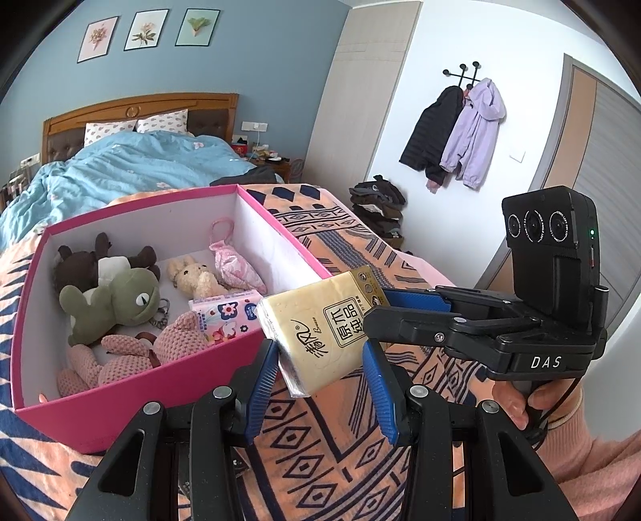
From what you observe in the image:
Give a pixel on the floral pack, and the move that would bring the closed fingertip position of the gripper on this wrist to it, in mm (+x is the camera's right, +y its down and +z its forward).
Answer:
(228, 319), offset (-90, 1, 95)

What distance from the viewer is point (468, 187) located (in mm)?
1227

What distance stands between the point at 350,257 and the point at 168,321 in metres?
0.325

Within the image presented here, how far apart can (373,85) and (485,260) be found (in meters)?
1.578

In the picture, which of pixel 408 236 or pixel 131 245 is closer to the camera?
pixel 131 245

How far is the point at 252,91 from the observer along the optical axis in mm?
1604

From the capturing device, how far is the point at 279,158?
1.909m

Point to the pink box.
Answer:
[100, 415]

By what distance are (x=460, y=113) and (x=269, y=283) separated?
151.3 centimetres

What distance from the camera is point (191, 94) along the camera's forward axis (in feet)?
4.324

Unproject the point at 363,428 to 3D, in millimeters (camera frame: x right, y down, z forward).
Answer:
(42, 150, 220)

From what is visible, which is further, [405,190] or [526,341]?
[405,190]

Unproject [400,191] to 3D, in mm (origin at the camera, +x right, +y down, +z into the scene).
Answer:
(561, -661, 1643)

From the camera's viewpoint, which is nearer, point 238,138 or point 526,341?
point 526,341

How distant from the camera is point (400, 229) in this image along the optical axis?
171.4 centimetres

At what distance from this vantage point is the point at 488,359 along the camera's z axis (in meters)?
0.087

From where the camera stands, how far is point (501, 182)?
1046 mm

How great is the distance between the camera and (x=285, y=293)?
0.405 ft

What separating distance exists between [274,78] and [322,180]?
1.129 m
